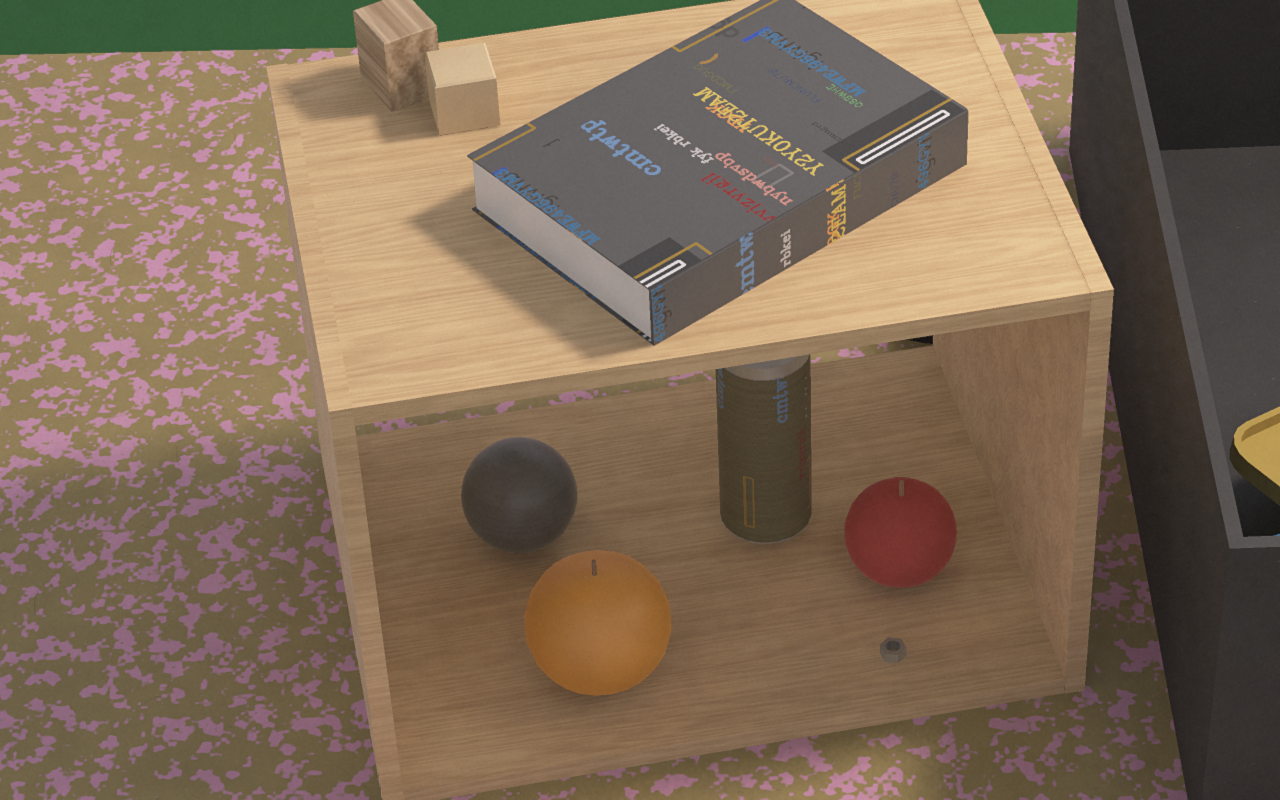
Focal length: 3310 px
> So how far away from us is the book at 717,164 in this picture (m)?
1.66 m
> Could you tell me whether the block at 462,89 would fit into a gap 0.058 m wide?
yep
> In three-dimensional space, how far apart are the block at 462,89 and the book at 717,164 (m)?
0.15 m
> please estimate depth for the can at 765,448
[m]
1.85 m
